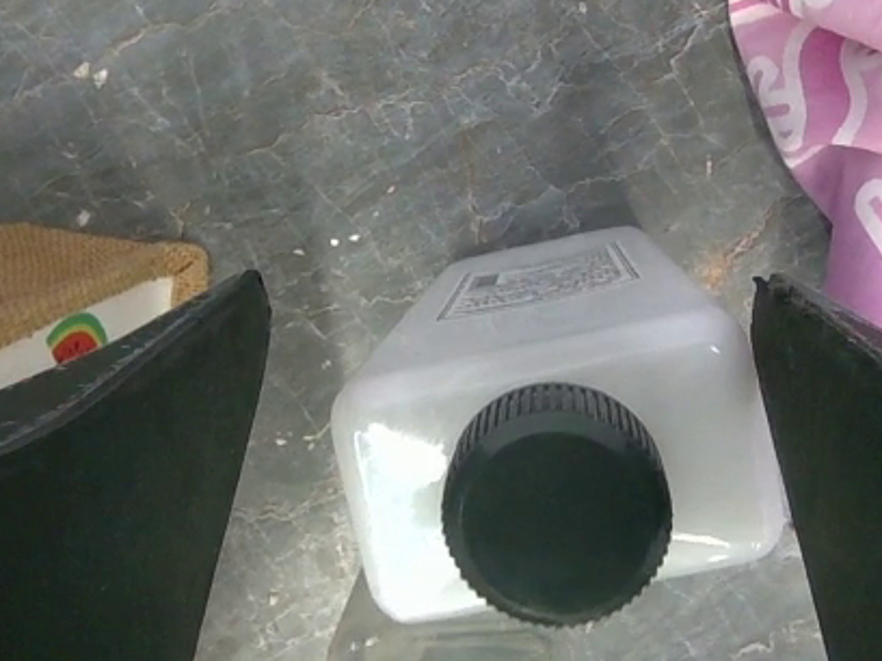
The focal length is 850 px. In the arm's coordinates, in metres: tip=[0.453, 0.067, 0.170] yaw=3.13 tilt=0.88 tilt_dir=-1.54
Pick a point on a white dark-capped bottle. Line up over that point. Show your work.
White dark-capped bottle: at (560, 433)
Spot straight below the gripper: (516, 279)
Error right in the image ≈ 0.009 m
Error up in the image ≈ -0.016 m
Image right, in the arm's axes = (cos(yaw), sin(yaw)) = (cos(3.13), sin(3.13)) = (-1.000, 0.012)
Image up, in the arm's axes = (-sin(yaw), cos(yaw)) = (-0.012, -1.000)
Move = error right × image right + error up × image up = 0.009 × (-1.000, 0.012) + (-0.016) × (-0.012, -1.000) = (-0.009, 0.016) m
Goal = tip + move = (0.453, 0.067) + (-0.009, 0.016) = (0.444, 0.083) m
Distance to move = √((-0.009)² + 0.016²) = 0.018 m
Already lined up (within 0.02 m)? 0.018 < 0.02, so yes
